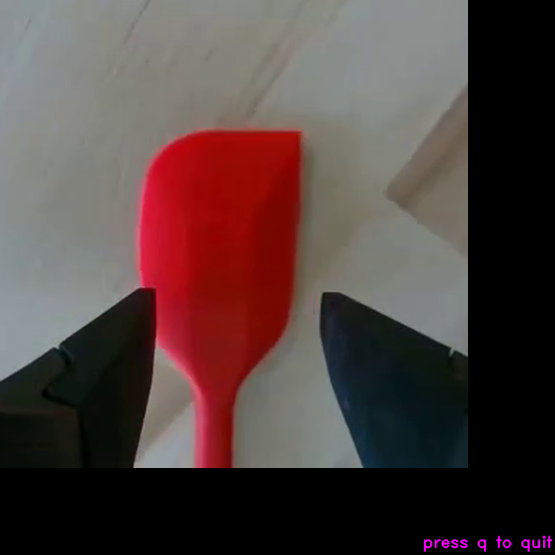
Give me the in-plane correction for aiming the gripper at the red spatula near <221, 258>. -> left by 0.3 cm; up by 1.2 cm
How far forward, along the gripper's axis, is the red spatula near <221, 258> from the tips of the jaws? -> 0.6 cm
